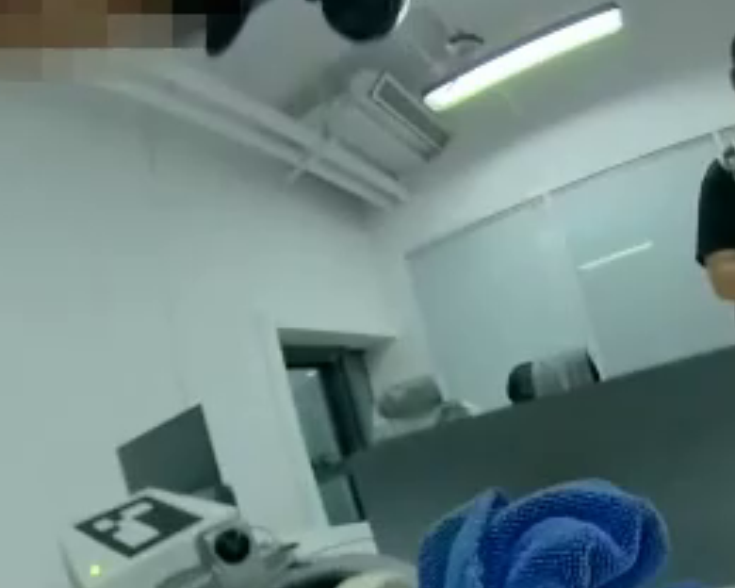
**From this vantage point, how far off is point (114, 397) (m)?**
around 1.64 m

**From this vantage point, how far off is point (185, 371) (m)?**
around 1.93 m

**From this vantage point, how far off is point (114, 383) (m)?**
around 1.67 m

**From this vantage point, how far off is point (448, 318) (m)?**
around 3.04 m

**From this vantage point, how far off is point (603, 301) (m)?**
around 2.37 m

**From this vantage point, how far off is point (241, 55) (m)?**
around 2.67 m

**From the camera, how far is point (578, 292) (m)?**
around 2.48 m

